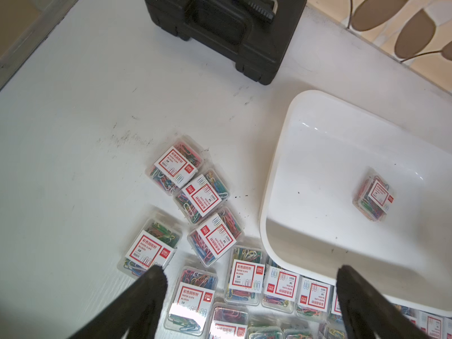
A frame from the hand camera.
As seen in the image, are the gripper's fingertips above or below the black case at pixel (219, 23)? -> below
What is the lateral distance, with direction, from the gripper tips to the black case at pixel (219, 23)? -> left 5.4 centimetres
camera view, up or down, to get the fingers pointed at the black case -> up
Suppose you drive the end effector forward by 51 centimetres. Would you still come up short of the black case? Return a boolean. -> false
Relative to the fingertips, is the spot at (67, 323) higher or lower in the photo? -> lower
